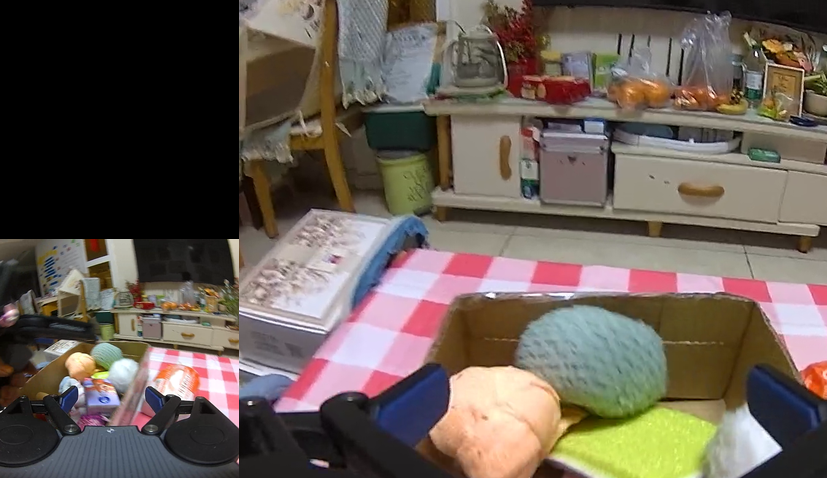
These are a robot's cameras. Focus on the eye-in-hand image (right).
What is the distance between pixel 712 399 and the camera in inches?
12.68

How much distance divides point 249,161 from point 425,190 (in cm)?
67.3

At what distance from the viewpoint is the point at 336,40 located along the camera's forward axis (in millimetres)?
1191

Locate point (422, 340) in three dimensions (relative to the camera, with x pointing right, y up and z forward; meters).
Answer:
(-0.104, -0.091, 0.409)

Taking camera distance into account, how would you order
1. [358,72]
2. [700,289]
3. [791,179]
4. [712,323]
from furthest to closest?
[358,72] → [791,179] → [700,289] → [712,323]

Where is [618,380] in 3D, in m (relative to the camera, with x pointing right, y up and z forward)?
(0.049, -0.082, 0.252)

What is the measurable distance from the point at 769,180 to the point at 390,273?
44.30 inches

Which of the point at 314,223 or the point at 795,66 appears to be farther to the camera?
the point at 795,66

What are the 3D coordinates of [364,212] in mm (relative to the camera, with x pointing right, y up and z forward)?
(-639, 104, 1647)

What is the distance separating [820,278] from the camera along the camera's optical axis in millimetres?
1158

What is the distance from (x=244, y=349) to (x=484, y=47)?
119.6 centimetres

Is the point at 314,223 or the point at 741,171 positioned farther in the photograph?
the point at 741,171

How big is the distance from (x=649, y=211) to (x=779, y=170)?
0.418 m

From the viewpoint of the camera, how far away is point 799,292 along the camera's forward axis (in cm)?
45.0

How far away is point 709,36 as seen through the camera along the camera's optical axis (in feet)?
3.815

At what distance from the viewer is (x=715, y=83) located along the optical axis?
122.0 cm

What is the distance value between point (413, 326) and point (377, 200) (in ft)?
4.541

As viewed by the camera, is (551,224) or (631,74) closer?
(631,74)

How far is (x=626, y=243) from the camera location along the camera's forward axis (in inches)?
54.28

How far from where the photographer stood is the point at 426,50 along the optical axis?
151.3cm

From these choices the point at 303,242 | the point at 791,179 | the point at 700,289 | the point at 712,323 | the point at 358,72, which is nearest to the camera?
the point at 712,323

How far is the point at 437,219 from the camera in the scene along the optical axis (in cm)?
156.9

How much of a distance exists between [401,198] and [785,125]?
50.23 inches
